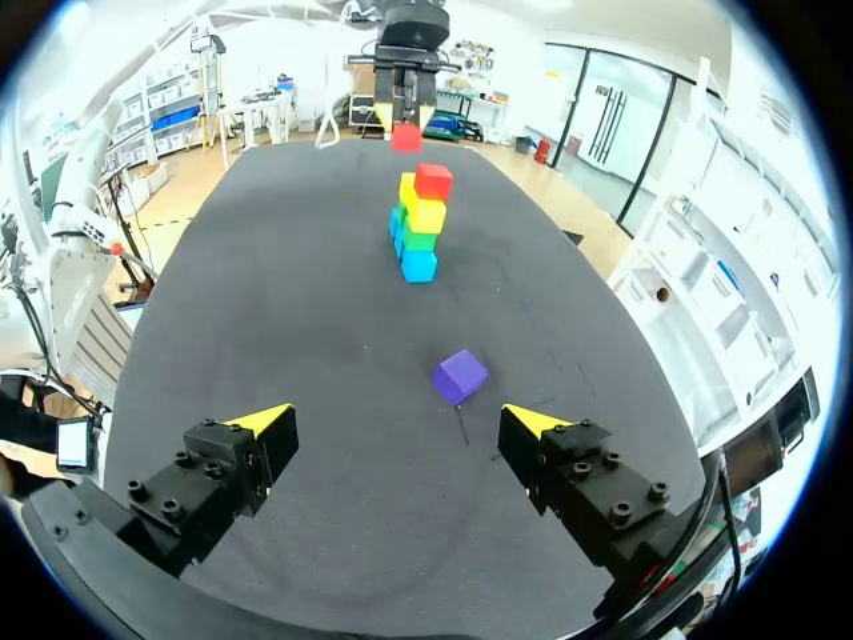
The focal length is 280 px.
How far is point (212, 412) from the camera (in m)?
0.182
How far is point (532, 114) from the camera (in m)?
3.550
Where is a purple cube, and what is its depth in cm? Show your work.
Location: (459, 375)
Endpoints: (442, 395), (477, 360)
Apparent size = √((477 - 442)² + (395 - 360)²) = 49 px
Actual size ≈ 4.0 cm
Depth = focal length · actual size / apparent size = 280 · 4.0 / 49 = 22.9 cm
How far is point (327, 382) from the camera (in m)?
0.222
